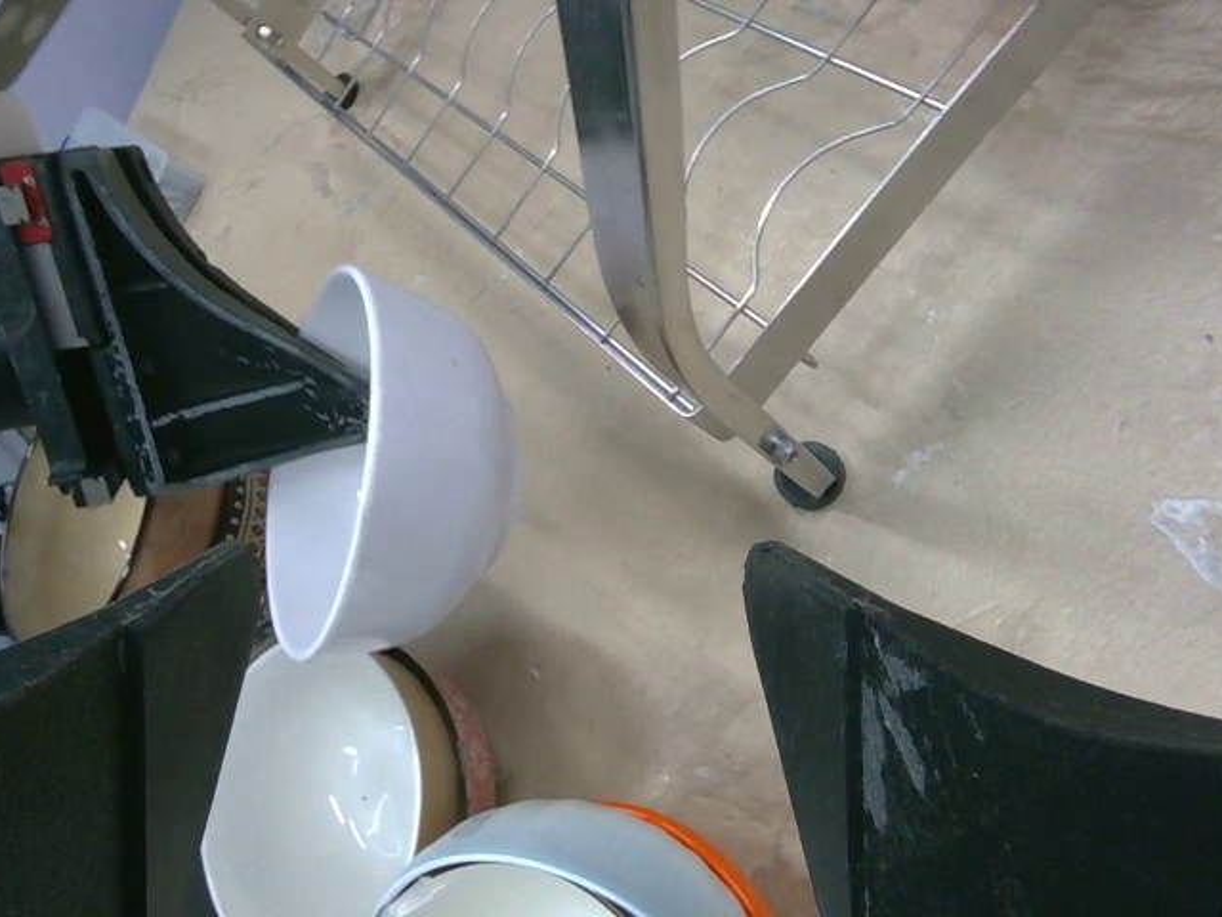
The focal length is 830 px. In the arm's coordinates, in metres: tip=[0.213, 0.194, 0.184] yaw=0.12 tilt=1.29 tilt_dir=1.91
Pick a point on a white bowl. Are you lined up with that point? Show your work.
White bowl: pixel (390, 520)
Where the gripper would land, going straight down: (804, 646)
Offset right in the image ≈ -0.042 m
Offset up in the image ≈ 0.016 m
Image right, in the arm's axes = (cos(yaw), sin(yaw)) = (cos(0.12), sin(0.12)) = (0.993, 0.120)
Image up, in the arm's axes = (-sin(yaw), cos(yaw)) = (-0.120, 0.993)
Move = offset right × image right + offset up × image up = -0.042 × (0.993, 0.120) + 0.016 × (-0.120, 0.993) = (-0.044, 0.011) m
Target = tip + move = (0.213, 0.194) + (-0.044, 0.011) = (0.169, 0.205) m
Length of the move = √((-0.044)² + 0.011²) = 0.045 m
Lined up (within 0.02 m)? 0.045 ≥ 0.02, so no
